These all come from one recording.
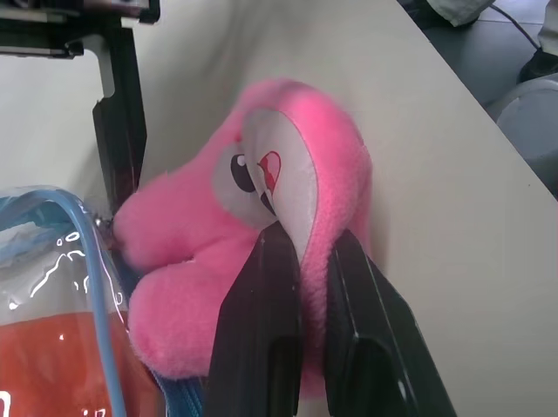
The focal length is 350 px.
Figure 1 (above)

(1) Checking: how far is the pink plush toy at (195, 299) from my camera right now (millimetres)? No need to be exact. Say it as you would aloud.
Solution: ninety-one millimetres
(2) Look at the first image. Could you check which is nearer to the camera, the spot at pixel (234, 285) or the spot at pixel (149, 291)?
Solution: the spot at pixel (234, 285)
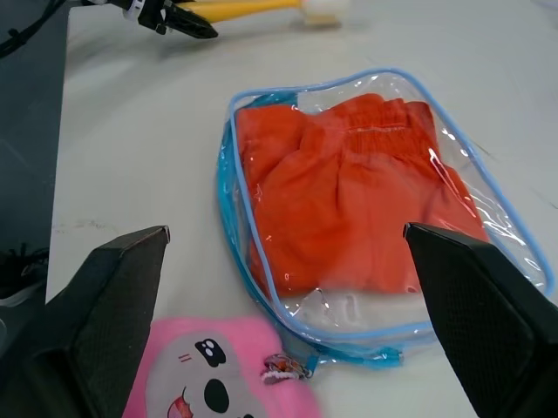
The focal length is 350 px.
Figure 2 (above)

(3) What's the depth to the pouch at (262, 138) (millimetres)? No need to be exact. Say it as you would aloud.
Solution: two hundred eighty-seven millimetres
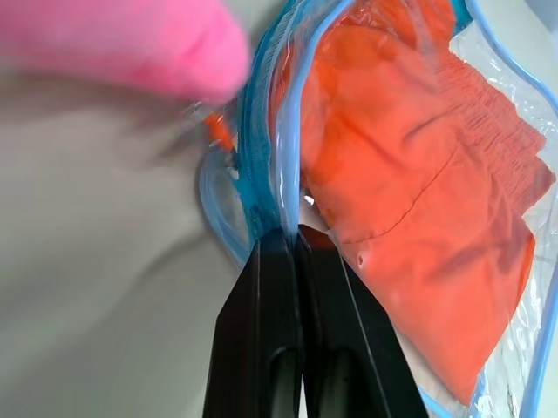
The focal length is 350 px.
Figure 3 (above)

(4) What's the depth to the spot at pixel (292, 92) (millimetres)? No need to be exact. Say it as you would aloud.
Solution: one hundred five millimetres
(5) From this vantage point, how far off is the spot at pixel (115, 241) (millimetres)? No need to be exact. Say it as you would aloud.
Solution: ninety-nine millimetres
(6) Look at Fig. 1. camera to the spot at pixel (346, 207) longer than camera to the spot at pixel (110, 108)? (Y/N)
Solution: N
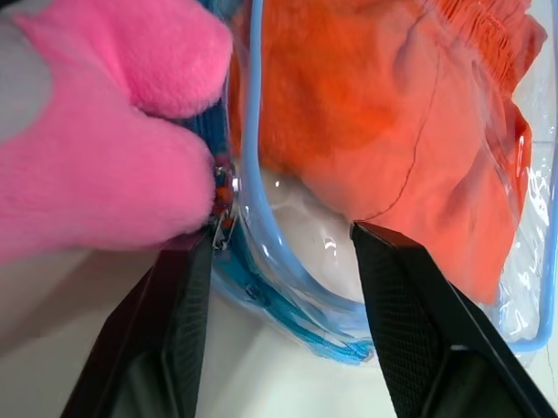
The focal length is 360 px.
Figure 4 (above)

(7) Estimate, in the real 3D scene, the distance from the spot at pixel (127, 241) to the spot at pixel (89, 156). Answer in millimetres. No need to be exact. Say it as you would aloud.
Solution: twenty-one millimetres
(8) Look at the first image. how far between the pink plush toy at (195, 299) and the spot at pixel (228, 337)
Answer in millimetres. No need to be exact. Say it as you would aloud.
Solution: thirty-four millimetres
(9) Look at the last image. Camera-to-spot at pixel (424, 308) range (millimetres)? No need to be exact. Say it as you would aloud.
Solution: sixty-five millimetres
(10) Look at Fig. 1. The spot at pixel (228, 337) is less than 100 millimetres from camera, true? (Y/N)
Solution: Y
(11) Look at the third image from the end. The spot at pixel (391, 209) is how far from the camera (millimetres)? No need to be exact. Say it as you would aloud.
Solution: two hundred fifty-two millimetres
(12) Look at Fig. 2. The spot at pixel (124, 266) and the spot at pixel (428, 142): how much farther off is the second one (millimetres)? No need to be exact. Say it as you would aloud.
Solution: two hundred fifteen millimetres
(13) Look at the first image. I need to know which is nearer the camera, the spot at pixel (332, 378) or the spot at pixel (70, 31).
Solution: the spot at pixel (332, 378)
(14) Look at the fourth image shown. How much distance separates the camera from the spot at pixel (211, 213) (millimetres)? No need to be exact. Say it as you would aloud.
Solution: ninety-four millimetres
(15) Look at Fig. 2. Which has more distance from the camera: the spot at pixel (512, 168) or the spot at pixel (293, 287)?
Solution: the spot at pixel (512, 168)
